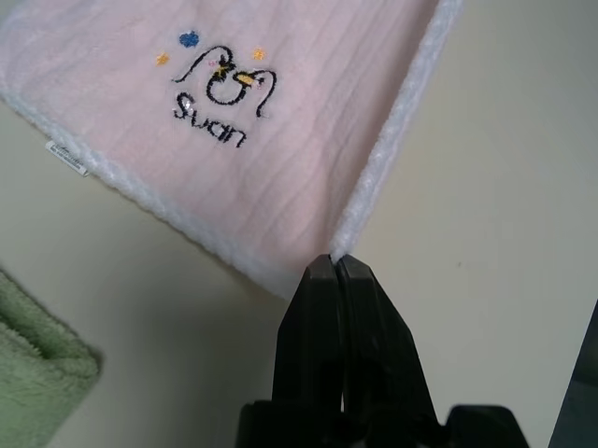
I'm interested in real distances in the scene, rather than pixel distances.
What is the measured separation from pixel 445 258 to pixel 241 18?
6.32 inches

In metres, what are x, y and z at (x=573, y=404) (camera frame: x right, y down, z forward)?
(0.125, 0.080, 0.168)

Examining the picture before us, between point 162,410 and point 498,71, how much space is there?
241 millimetres

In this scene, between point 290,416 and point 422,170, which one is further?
point 422,170

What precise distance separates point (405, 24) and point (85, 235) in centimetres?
18.5

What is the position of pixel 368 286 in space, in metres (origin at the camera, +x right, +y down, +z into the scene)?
(0.017, 0.014, 0.092)

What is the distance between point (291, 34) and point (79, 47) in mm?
105

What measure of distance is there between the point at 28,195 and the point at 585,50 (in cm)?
30.7

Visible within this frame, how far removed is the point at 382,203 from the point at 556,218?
91 millimetres

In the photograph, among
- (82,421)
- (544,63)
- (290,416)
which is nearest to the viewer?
(290,416)

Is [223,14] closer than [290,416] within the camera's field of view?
No

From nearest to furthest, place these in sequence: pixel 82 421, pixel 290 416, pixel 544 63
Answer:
pixel 290 416, pixel 82 421, pixel 544 63

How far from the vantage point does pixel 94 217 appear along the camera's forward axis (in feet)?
0.554

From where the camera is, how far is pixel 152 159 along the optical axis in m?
0.173

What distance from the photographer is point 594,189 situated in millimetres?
193

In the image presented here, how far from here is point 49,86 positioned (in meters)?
0.174

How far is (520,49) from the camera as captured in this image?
0.687ft

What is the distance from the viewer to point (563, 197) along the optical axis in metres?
0.191

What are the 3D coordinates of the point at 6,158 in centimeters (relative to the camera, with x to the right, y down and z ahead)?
(-13.7, -3.3, 17.1)

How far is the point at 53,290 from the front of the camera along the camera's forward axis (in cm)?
15.9

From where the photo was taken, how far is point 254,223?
160 mm

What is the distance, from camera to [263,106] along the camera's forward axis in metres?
0.182
